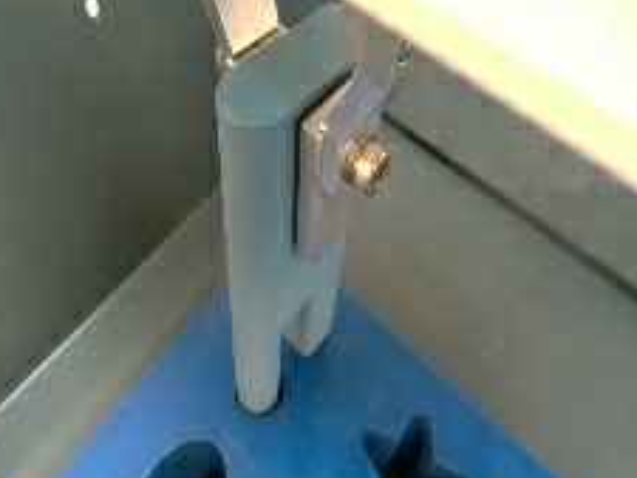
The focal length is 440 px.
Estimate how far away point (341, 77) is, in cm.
11.4
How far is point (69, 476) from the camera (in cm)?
18.5
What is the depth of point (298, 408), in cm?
19.8
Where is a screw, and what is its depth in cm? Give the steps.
Location: (366, 165)
Endpoints: (346, 150), (383, 175)
Apparent size = sqrt((383 - 346)^2 + (175 - 150)^2) = 45 px
True size ≈ 1.0 cm
Distance = focal length * true size / apparent size = 440 * 1.0 / 45 = 9.8 cm
